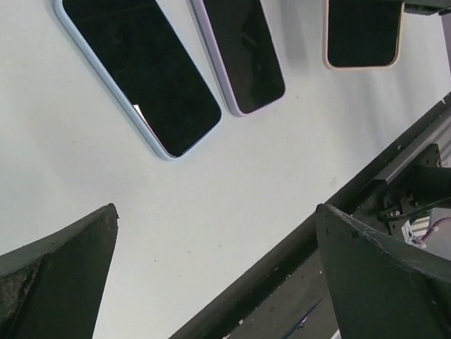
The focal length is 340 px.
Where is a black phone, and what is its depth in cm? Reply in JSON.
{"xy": [364, 25], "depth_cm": 32.9}
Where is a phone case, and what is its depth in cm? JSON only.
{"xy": [69, 25], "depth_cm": 23.8}
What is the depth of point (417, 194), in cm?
51.6
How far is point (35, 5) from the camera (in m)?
0.23
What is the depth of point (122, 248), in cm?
27.3
